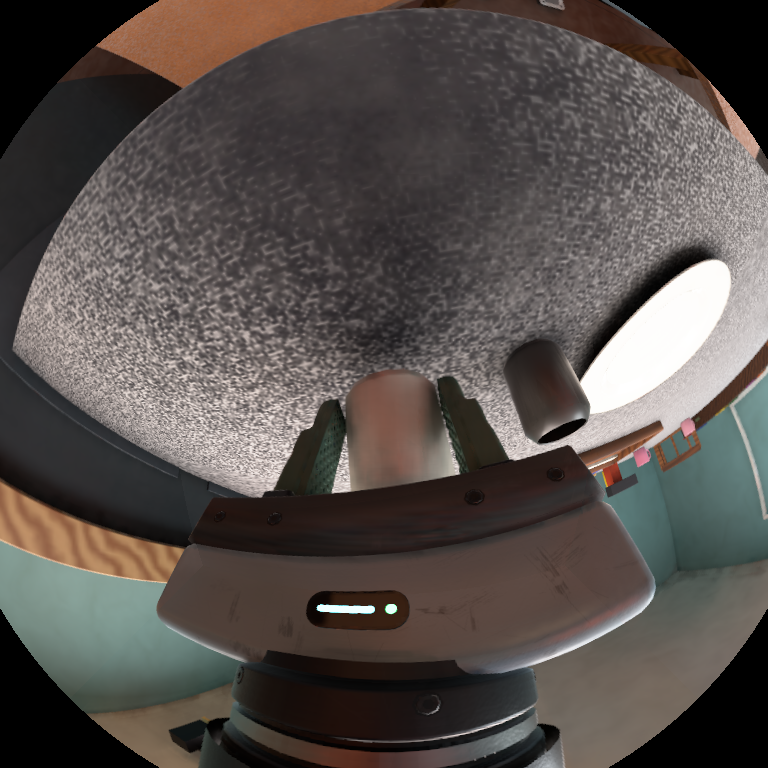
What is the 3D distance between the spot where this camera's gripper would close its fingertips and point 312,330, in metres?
0.06

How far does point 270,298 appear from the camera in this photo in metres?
0.13

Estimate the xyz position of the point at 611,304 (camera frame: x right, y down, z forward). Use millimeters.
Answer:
(179, -62, 151)

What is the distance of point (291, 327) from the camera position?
0.15 metres

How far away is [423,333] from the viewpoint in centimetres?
16.8

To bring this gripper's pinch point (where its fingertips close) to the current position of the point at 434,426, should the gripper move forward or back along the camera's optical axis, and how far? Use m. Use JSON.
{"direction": "back", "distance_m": 0.025}

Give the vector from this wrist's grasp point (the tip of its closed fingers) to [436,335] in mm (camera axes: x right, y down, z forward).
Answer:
(31, -43, 18)

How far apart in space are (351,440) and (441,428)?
0.151ft

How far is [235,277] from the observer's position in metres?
0.12

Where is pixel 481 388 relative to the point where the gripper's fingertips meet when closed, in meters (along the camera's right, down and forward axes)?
(0.084, -0.007, 0.079)

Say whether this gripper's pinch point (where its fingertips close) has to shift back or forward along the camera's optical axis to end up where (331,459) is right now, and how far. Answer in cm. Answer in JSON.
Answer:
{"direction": "back", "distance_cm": 3.2}

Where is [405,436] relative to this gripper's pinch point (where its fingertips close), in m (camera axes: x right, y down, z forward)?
(0.006, 0.013, -0.033)

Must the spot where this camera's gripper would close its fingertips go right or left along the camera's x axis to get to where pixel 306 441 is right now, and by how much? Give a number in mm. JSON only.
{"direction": "left", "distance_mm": 38}

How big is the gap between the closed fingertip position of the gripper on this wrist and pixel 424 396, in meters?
0.03

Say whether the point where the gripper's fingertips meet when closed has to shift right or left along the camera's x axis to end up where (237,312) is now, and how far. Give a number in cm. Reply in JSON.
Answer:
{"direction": "left", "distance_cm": 8.9}

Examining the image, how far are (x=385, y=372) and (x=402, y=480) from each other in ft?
0.18

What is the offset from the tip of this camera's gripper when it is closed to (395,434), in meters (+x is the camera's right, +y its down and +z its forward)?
(0.002, 0.012, -0.033)

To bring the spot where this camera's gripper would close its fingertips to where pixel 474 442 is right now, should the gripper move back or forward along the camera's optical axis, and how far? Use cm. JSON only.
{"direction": "back", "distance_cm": 6.4}

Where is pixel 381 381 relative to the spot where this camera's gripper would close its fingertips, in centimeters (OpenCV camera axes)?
(-0.5, -1.2, -1.7)

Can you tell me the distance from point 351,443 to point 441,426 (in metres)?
0.05
